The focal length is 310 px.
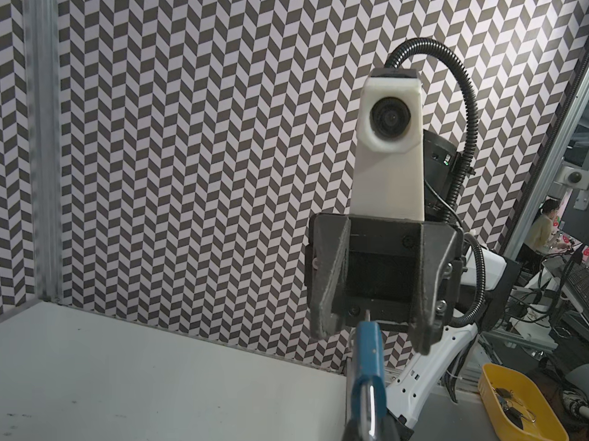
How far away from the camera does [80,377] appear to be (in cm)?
61.1

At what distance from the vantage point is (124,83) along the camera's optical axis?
2.360 feet

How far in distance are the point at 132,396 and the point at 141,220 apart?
351mm

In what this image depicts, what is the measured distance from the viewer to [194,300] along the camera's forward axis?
0.814 meters

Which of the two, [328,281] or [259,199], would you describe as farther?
[259,199]

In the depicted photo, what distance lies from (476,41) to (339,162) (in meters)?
0.349

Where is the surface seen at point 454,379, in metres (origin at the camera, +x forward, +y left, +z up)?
(0.718, -0.424, -0.397)

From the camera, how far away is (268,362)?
0.718 m

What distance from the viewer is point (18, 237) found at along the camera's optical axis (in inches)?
29.47

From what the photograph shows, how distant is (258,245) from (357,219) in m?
0.587

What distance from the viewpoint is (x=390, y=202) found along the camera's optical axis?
0.187m

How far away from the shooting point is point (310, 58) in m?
0.653

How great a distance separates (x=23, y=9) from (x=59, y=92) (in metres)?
0.116

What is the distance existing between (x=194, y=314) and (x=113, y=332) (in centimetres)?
16.1

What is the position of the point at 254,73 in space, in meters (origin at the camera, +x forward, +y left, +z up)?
(0.676, 0.066, 0.265)

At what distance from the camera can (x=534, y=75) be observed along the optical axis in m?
0.582

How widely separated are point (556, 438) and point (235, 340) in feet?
2.667

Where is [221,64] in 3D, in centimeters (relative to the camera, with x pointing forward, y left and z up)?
(68.2, 12.7, 27.7)

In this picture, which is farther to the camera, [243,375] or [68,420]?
[243,375]

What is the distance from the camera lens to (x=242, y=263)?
30.57 inches

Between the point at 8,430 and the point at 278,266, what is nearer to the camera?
the point at 8,430

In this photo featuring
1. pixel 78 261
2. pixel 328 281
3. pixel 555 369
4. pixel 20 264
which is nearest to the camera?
pixel 328 281

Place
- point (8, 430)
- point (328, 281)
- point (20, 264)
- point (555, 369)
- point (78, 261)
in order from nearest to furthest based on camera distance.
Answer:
point (328, 281) < point (8, 430) < point (20, 264) < point (78, 261) < point (555, 369)
